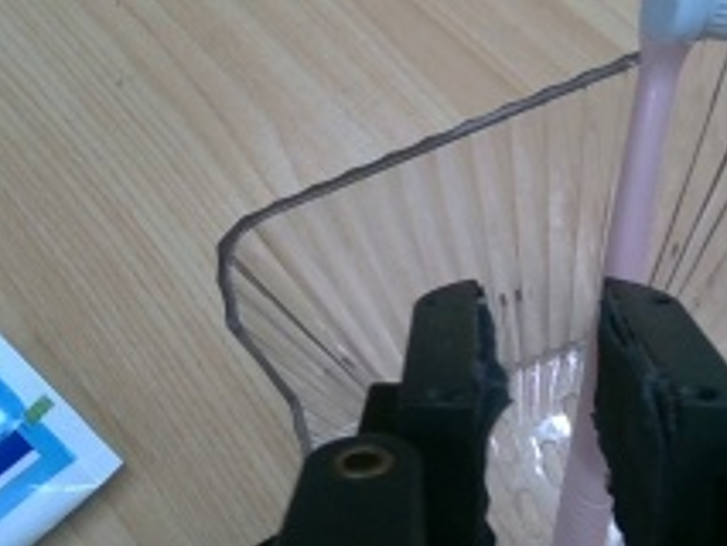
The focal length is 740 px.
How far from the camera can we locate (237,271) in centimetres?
23.2

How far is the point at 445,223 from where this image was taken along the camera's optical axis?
22.4 centimetres

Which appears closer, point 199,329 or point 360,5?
point 199,329

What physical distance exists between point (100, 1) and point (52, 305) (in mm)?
119

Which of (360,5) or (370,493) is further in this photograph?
(360,5)

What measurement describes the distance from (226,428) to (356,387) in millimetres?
38

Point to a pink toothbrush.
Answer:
(633, 182)

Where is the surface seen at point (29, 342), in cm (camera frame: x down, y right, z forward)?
(2.1, -9.9, 24.0)

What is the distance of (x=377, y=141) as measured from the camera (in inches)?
9.46

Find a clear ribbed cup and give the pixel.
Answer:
(438,213)

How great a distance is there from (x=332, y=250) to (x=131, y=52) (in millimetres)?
111

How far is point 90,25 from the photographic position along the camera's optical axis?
28.7cm

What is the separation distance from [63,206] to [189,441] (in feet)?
0.306

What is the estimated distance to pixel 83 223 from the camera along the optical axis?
0.252 m

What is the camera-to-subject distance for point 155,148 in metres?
0.258

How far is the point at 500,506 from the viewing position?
0.618ft

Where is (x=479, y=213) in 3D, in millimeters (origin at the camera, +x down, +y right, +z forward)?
(-18, 36, 223)

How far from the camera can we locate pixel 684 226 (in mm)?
207

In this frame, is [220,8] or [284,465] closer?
[284,465]
